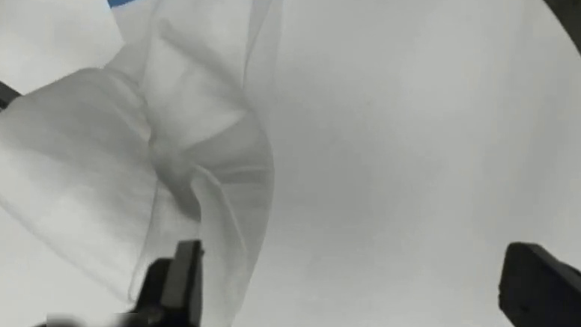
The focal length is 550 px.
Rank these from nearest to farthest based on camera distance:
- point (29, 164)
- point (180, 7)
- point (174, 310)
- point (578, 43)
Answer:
point (174, 310), point (29, 164), point (180, 7), point (578, 43)

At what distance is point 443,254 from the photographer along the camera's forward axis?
0.57m

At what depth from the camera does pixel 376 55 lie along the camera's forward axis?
0.52 metres

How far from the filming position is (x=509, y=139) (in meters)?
0.56

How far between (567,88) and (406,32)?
0.563 feet

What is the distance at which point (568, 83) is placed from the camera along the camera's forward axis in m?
0.56

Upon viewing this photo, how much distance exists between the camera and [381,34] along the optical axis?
51.9 cm

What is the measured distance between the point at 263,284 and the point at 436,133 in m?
0.22

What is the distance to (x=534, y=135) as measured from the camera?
564mm

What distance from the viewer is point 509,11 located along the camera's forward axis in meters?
0.54

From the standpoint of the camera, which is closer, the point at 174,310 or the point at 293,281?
the point at 174,310

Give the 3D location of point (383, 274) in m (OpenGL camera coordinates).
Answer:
(0.094, -0.114, -0.561)

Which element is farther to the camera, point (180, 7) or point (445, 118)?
point (445, 118)

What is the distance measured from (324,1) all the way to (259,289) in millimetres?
279

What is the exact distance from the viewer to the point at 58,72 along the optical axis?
1.536 feet

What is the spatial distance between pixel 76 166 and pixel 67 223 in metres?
0.03

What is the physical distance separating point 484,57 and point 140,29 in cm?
31.9

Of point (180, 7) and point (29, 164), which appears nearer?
point (29, 164)

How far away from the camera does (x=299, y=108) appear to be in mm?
515

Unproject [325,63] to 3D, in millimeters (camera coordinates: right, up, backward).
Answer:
(31, 90, -513)

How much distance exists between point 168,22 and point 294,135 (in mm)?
151

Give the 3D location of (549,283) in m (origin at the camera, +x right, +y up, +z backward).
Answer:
(0.064, -0.030, -0.142)

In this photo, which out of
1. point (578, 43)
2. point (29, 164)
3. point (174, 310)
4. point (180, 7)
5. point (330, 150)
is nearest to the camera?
point (174, 310)
